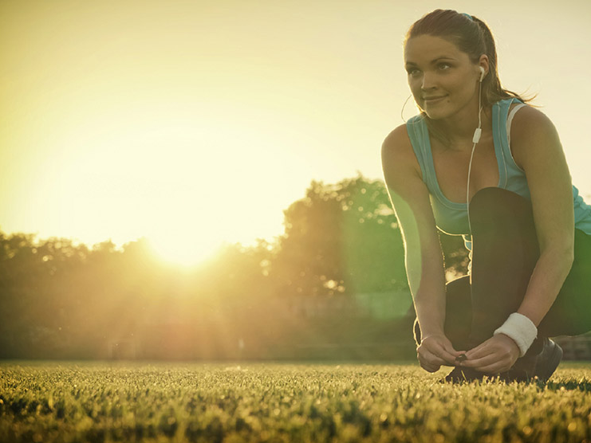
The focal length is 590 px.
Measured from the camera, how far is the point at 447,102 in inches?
137

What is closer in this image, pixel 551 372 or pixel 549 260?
pixel 549 260

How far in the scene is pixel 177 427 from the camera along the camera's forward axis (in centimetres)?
184

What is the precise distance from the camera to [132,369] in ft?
27.5

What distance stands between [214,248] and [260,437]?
53681 mm

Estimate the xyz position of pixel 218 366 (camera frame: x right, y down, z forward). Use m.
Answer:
(-1.41, 2.68, 10.88)

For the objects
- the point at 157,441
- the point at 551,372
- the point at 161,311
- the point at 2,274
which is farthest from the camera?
the point at 2,274

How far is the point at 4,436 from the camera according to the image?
6.18 feet

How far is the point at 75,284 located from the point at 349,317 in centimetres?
1852

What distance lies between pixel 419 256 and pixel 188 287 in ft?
133

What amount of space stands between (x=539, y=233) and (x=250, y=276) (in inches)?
1990

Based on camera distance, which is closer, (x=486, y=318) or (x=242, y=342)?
(x=486, y=318)

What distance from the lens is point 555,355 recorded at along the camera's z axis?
393cm

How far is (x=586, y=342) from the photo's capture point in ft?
72.7

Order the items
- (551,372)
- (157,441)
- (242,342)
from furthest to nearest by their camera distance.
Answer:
(242,342), (551,372), (157,441)

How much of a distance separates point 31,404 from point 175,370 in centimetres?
529

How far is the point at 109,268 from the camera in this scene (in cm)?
4271

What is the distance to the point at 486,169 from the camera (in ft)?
12.1

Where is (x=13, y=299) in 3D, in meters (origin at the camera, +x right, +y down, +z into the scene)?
(-15.67, 4.38, 33.28)

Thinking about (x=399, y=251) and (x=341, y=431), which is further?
(x=399, y=251)

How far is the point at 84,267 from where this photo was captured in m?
43.4

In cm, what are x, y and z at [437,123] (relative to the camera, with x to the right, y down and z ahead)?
(92, -64, 377)

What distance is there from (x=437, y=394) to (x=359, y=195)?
1923 inches
